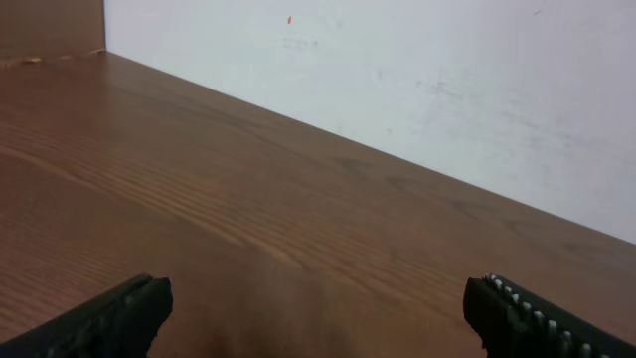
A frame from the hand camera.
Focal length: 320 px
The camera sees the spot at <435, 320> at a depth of 31.6 centimetres.
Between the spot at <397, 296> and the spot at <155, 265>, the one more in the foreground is the spot at <155, 265>.
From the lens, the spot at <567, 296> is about 41.1 centimetres away.
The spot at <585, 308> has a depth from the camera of 40.0 centimetres.
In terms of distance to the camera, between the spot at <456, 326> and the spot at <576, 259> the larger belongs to the spot at <576, 259>.
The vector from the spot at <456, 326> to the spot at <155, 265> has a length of 29.0 centimetres.
